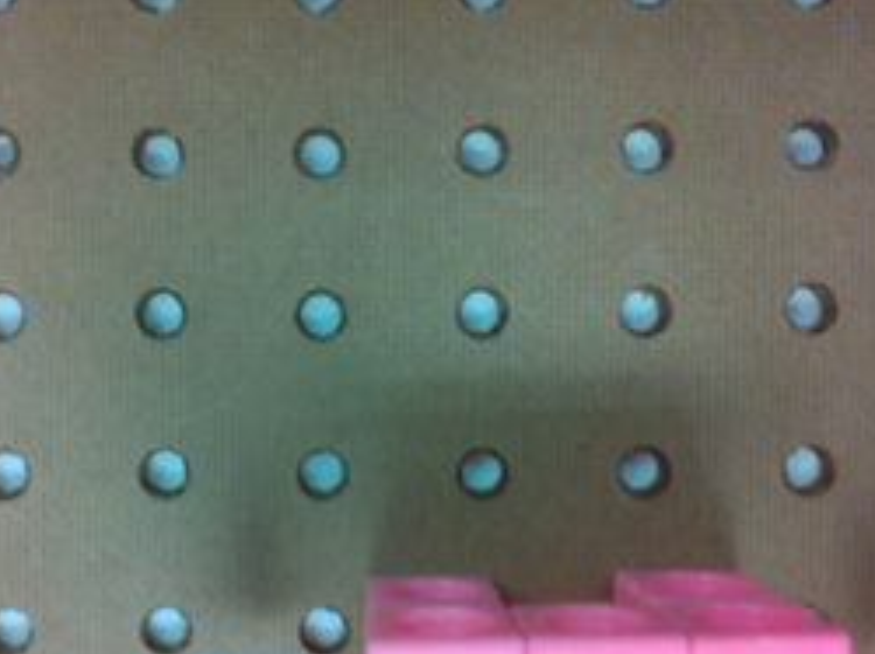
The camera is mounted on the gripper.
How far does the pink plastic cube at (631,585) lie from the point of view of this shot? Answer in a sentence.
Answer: Measured from the camera, the pink plastic cube at (631,585) is 16.2 centimetres away.
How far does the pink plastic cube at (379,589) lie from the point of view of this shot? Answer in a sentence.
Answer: The pink plastic cube at (379,589) is at a depth of 16.2 centimetres.
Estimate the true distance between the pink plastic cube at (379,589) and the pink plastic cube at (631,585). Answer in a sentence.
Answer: In the real scene, the pink plastic cube at (379,589) and the pink plastic cube at (631,585) are separated by 3.8 centimetres, point to point.
